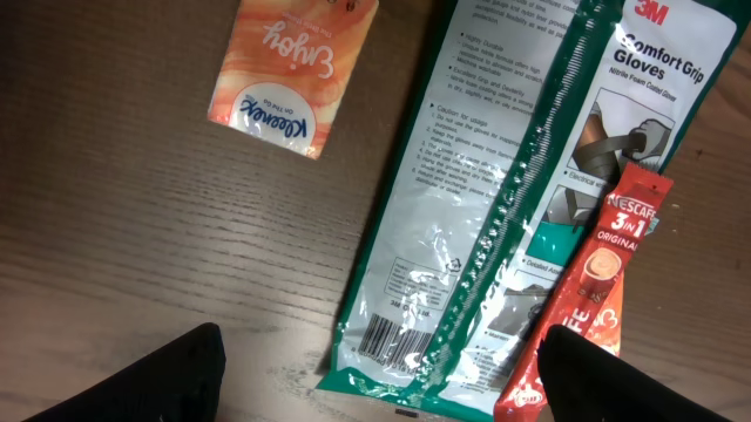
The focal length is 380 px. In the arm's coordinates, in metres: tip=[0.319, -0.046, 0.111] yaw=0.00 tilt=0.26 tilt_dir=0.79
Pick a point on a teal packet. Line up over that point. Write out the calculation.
Teal packet: pixel (458, 269)
Spot straight below the gripper: (335, 213)
Error right in the picture ≈ 0.061 m
Error up in the picture ≈ -0.025 m
Picture right, in the arm's axes = (cos(yaw), sin(yaw)) = (cos(0.00), sin(0.00)) = (1.000, 0.000)
Picture up, in the arm's axes = (-sin(yaw), cos(yaw)) = (0.000, 1.000)
Move = error right × picture right + error up × picture up = 0.061 × (1.000, 0.000) + (-0.025) × (0.000, 1.000) = (0.061, -0.025) m
New position = tip + move = (0.319, -0.046) + (0.061, -0.025) = (0.380, -0.071) m
Distance to move = √(0.061² + (-0.025)²) = 0.066 m
Lined up before moving (within 0.02 m)? 0.066 ≥ 0.02, so no
